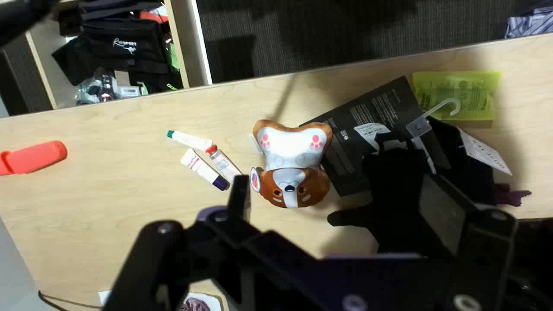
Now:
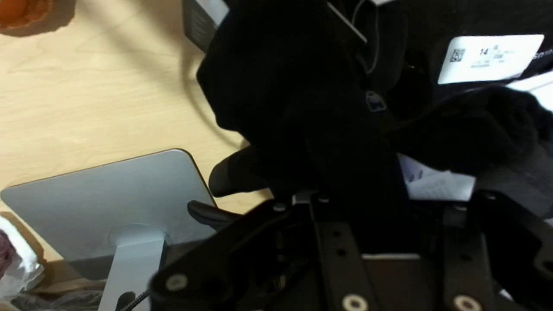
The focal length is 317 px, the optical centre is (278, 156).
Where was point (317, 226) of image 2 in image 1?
on the gripper
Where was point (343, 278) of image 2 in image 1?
on the gripper
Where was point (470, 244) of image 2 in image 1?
on the gripper
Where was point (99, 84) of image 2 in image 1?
[318, 236]
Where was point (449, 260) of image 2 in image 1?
on the gripper
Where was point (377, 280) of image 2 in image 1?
on the gripper
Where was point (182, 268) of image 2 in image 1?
on the gripper
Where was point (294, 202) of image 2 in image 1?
on the gripper
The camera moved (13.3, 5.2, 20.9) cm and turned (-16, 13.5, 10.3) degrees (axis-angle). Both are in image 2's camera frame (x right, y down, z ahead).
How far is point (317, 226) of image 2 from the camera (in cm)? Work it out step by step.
Same point in image 1: it moves with the camera, so can't triangulate
Depth by eye: about 10.1 cm
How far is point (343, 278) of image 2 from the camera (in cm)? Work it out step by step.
Same point in image 1: it moves with the camera, so can't triangulate
Depth by eye: about 7.6 cm
